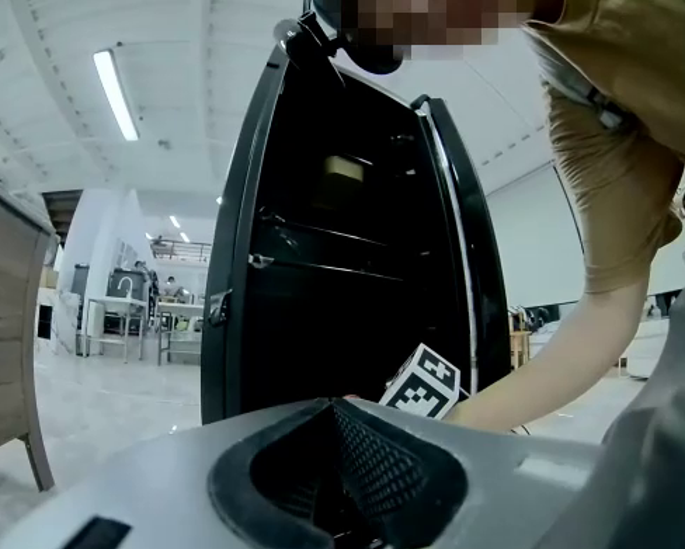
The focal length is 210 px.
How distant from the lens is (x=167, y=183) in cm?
281.7

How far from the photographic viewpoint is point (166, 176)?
265.6 centimetres

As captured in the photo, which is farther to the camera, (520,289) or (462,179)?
(520,289)

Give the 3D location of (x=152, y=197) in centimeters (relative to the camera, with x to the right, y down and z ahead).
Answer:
(-358.8, -155.4, 307.2)

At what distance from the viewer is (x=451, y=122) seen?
1.316ft

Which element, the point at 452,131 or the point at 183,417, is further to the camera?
the point at 183,417

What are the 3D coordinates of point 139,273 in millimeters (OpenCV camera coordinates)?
(-3164, -78, 2509)

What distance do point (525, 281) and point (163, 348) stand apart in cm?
500.7

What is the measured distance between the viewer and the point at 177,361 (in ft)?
7.221

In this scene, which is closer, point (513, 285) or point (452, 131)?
point (452, 131)

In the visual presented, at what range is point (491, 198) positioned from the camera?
2970 mm

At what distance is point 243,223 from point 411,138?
17.60 inches

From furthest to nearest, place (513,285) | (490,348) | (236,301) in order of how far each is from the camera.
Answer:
1. (513,285)
2. (490,348)
3. (236,301)

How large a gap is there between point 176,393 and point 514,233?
434.8cm

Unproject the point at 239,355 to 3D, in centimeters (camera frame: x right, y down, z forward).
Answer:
(-8.4, 6.6, 15.4)

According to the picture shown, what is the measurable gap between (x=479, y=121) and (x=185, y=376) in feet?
14.487

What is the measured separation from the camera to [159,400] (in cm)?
96.9

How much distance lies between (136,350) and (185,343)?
0.779 m

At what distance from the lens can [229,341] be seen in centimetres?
15.5

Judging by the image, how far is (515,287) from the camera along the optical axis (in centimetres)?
263.1

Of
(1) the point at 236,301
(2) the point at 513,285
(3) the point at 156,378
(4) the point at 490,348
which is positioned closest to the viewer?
(1) the point at 236,301

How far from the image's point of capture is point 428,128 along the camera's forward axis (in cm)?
43.0

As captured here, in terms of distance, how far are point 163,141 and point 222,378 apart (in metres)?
3.528
